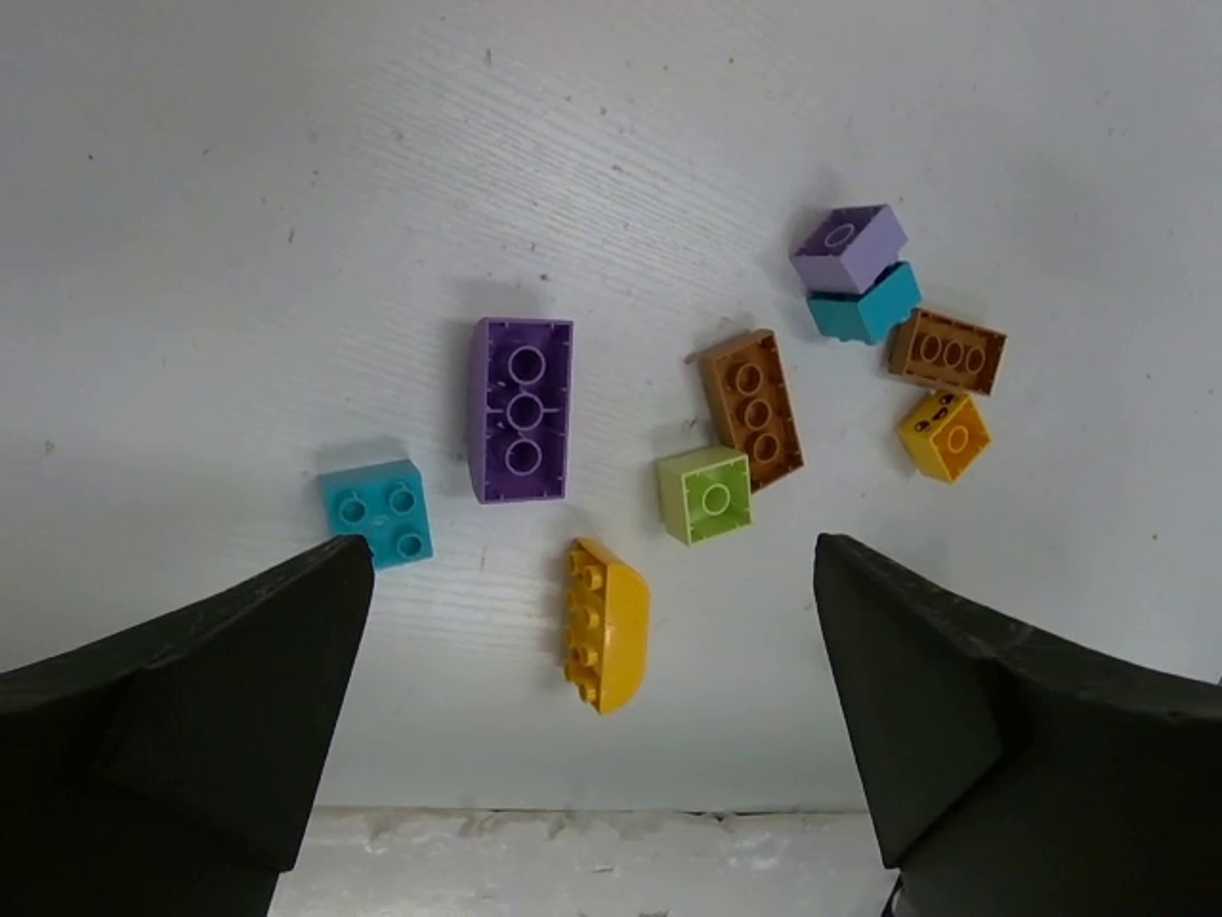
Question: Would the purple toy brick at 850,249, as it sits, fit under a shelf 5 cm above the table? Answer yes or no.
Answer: Yes.

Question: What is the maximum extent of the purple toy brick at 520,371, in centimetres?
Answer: 6.4 cm.

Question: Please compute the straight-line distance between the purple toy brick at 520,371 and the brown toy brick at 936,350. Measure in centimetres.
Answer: 20.7 cm.

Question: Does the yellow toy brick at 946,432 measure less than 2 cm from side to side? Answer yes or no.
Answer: No.

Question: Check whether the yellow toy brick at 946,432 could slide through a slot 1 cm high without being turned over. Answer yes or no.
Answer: No.

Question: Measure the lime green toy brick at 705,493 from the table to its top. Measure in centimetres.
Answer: 2.2 cm.

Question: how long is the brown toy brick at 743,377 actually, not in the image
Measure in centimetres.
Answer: 6.7 cm.

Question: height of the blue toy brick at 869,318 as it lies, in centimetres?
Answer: 3.1 cm.

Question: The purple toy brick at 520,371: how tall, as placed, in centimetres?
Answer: 2.3 cm.

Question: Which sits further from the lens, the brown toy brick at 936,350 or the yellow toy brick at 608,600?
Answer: The brown toy brick.

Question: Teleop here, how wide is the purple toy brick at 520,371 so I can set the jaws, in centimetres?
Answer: 3.4 cm.

